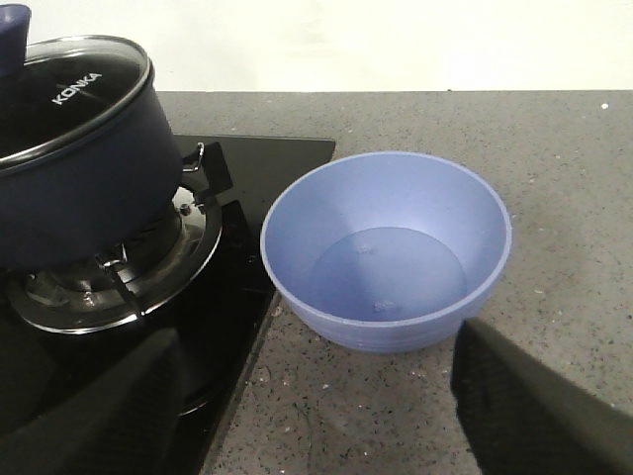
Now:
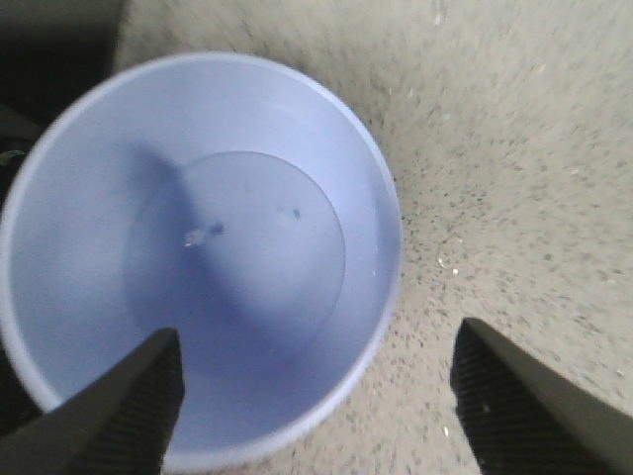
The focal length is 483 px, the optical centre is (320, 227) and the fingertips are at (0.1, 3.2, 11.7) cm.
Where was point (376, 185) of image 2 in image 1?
[495, 227]
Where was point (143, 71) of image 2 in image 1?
[347, 159]
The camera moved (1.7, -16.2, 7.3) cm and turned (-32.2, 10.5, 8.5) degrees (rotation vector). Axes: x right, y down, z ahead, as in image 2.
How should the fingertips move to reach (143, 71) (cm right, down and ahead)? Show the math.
Same point in image 1: (347, 159)
Lens distortion: small
With the camera's turn undone = (347, 159) rotated by (32.2, -10.5, -8.5) degrees = (212, -181)
Parallax in y = -181 − 71 = -252 px
Pixels from centre = -181 − 227 = -408 px
Depth = (focal length × move down − pixels from centre × move ahead) / parallax = (483 × (-16.2) − (-408) × 7.3) / (-252) = (-7824.6 − (-2978.4)) / (-252) = -4846.2 / (-252) = 19.2 cm
Right of the camera ≈ -6.9 cm
Down from the camera ≈ -6.1 cm
Offset = (right, down, depth) − fingertips = (-6.9, -6.1, 19.2) − (0.1, 3.2, 11.7) = (-7.0, -9.3, 7.5) cm
Would the fingertips close on that exact spot? no
